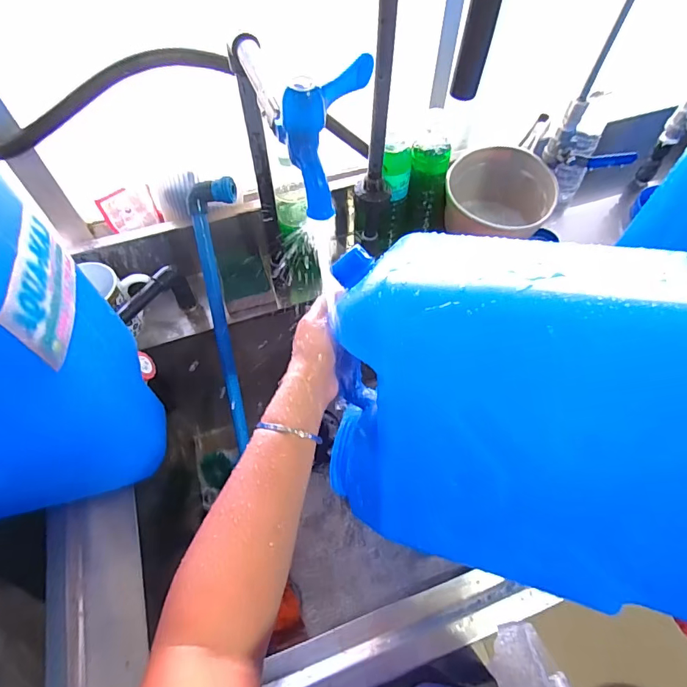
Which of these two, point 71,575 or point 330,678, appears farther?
point 71,575

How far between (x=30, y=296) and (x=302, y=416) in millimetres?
223

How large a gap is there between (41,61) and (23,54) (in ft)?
0.068

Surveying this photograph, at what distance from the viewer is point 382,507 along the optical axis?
0.442 m

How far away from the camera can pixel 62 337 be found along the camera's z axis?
0.337 meters

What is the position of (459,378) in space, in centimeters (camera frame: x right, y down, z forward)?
(8.6, 2.6, 31.8)

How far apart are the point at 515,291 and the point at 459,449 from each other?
5.28 inches

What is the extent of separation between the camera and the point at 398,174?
24.38 inches

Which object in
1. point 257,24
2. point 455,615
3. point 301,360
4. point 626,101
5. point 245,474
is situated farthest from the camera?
point 626,101

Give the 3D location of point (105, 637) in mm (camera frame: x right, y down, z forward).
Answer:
(-266, 330, 480)

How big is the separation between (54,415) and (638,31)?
3.240ft

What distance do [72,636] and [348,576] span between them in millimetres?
465

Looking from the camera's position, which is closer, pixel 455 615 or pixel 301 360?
pixel 301 360

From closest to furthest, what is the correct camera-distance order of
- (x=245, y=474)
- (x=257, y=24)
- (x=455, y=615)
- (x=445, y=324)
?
(x=445, y=324), (x=245, y=474), (x=455, y=615), (x=257, y=24)

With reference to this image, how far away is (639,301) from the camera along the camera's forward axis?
27.8cm

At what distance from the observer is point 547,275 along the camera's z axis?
31.2 cm

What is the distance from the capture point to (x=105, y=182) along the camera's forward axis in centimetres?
68.3

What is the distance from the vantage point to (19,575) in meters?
0.527

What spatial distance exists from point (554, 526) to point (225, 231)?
22.38 inches

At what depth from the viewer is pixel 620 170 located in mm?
833

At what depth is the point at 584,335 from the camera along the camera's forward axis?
0.281 meters

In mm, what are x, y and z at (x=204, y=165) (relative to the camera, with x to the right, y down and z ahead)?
(-235, -301, 726)

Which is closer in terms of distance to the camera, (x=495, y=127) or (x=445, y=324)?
(x=445, y=324)
